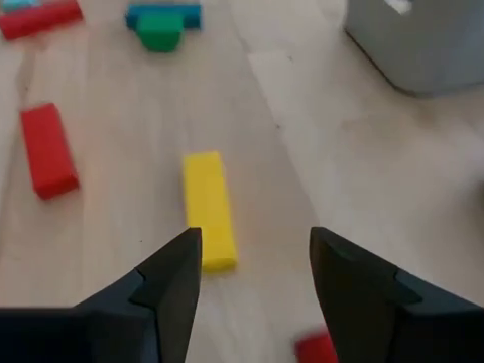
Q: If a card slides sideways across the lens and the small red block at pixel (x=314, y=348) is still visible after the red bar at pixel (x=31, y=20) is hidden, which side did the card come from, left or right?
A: Left
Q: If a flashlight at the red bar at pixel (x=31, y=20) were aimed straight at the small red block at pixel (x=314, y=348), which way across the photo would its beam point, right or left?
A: Right
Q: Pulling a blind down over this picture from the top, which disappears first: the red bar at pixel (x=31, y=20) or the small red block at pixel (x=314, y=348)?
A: The red bar
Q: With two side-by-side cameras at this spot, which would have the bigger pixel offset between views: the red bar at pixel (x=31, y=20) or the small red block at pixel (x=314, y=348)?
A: The small red block
